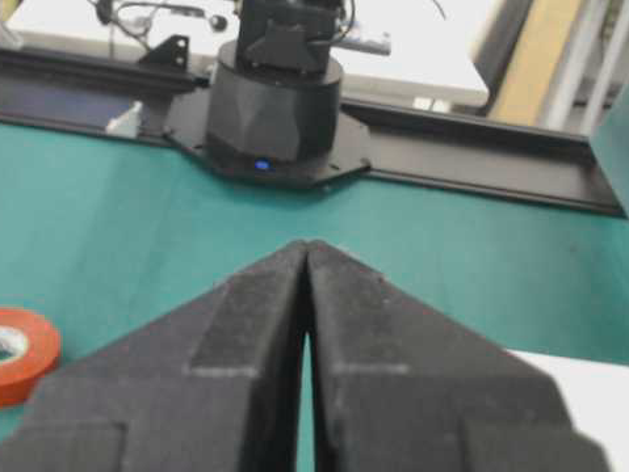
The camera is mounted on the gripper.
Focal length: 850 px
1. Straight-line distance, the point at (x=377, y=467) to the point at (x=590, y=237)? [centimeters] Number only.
77.5
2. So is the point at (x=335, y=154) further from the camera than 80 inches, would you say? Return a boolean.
false
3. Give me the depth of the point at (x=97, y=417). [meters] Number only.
0.082
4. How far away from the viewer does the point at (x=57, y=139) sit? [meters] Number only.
0.780
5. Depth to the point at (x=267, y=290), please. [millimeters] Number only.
125
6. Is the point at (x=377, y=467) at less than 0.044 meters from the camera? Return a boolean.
false
